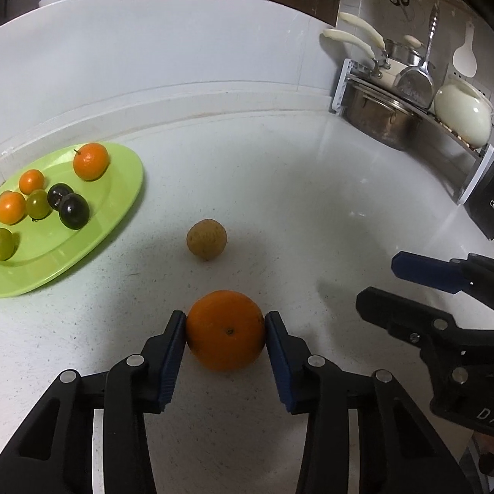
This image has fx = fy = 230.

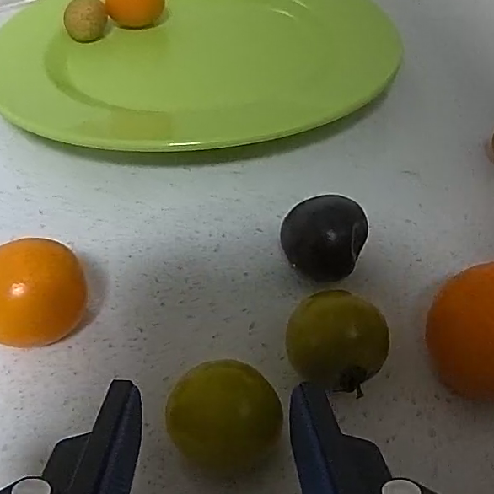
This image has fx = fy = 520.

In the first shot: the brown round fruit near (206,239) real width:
27 millimetres
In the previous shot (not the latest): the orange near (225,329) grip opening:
37 millimetres
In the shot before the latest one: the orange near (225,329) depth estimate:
100 millimetres
